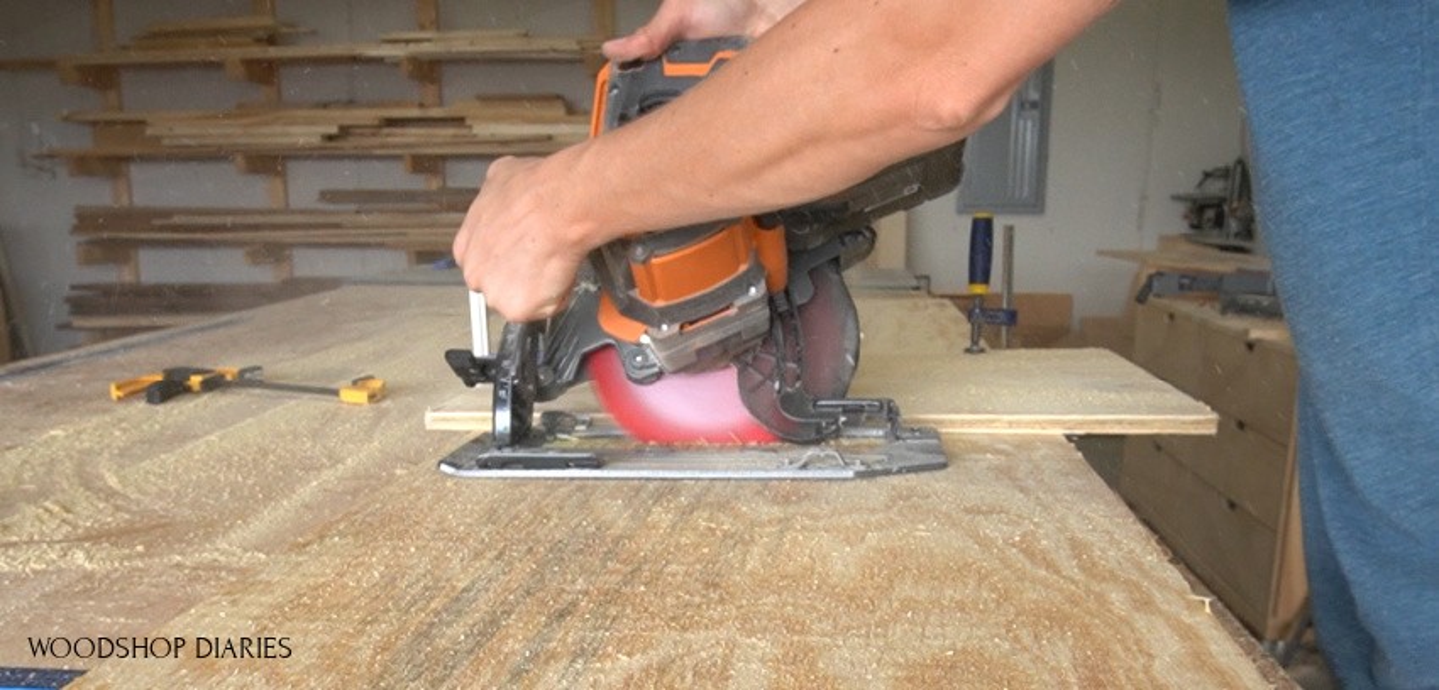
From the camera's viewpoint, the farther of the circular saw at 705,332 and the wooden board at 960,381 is the wooden board.
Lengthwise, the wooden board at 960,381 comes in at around 0.504 metres.
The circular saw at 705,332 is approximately 0.242 metres in width.
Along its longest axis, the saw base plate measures 0.271 metres.
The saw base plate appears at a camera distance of 0.707 metres.
